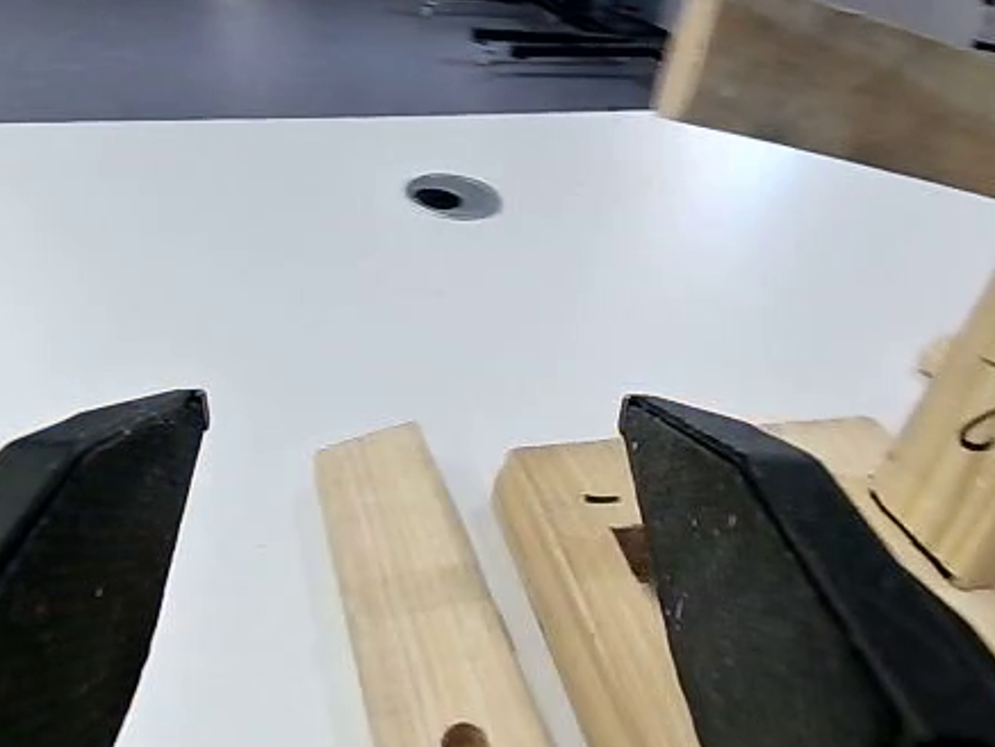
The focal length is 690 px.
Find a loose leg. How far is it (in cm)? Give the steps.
Pixel: (431, 650)
Edges: (360, 689), (503, 632)
Span in the image = sqrt((503 - 360)^2 + (689 - 632)^2) = 154 px
Actual span ≈ 3.8 cm
Distance from the camera = focal length * actual span / span in the image = 690 * 3.8 / 154 = 17.0 cm
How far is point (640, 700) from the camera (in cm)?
15.8
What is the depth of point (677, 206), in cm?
43.0
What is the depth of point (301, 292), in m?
0.317
